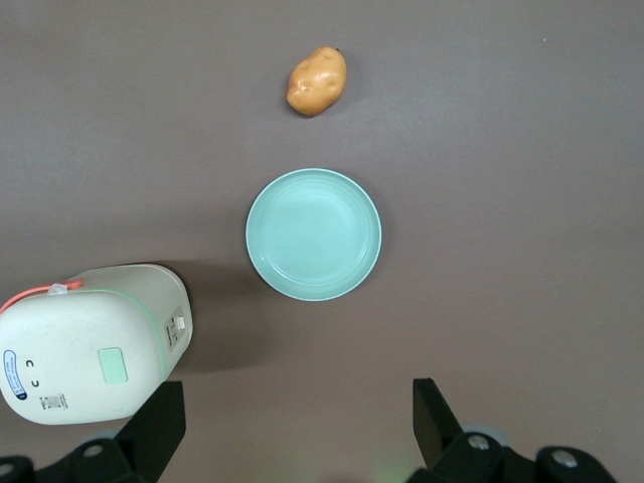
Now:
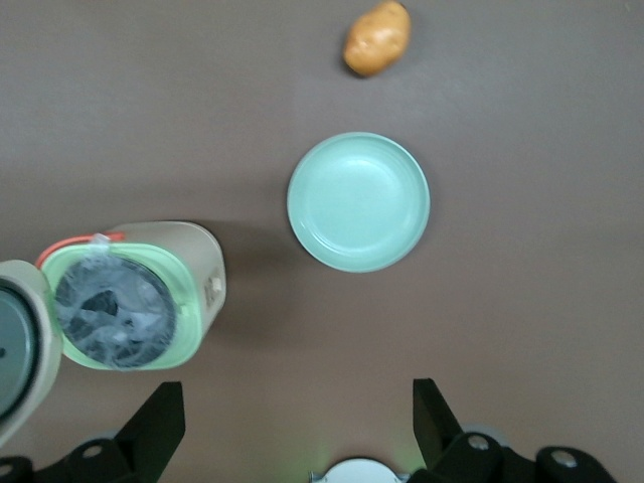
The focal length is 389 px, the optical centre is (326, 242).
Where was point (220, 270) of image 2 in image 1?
[185, 308]
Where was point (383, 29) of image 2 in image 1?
[321, 73]
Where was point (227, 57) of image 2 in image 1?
[180, 107]
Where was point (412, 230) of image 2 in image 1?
[368, 257]
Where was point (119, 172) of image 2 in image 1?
[82, 221]
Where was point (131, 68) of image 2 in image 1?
[88, 122]
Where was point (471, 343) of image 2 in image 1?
[438, 361]
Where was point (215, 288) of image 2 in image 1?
[179, 327]
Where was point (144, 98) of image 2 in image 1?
[102, 149]
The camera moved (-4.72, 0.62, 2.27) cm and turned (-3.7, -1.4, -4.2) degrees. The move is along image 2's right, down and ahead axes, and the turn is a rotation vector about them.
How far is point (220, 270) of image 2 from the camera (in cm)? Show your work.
In image 1: (185, 308)
Lens distortion: small
Corrected for the turn = (185, 308) rotated by (3.7, 1.4, 4.2) degrees = (193, 272)
Parallax in x = 193 - 220 = -27 px
Pixels from centre = 193 - 326 = -133 px
Depth = (focal length · move right - pixels from centre · move ahead) / parallax = (389 · (-4.72) - (-133) · 2.27) / (-27) = (-1836.08 - (-301.91)) / (-27) = -1534.17 / (-27) = 56.8 cm
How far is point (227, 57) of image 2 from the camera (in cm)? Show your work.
In image 1: (180, 107)
Lens distortion: small
Corrected for the turn = (180, 107) rotated by (3.7, 1.4, 4.2) degrees = (198, 69)
Parallax in x = 198 - 227 = -29 px
Pixels from centre = 198 - 326 = -128 px
Depth = (focal length · move right - pixels from centre · move ahead) / parallax = (389 · (-4.72) - (-128) · 2.27) / (-29) = (-1836.08 - (-290.56)) / (-29) = -1545.52 / (-29) = 53.3 cm
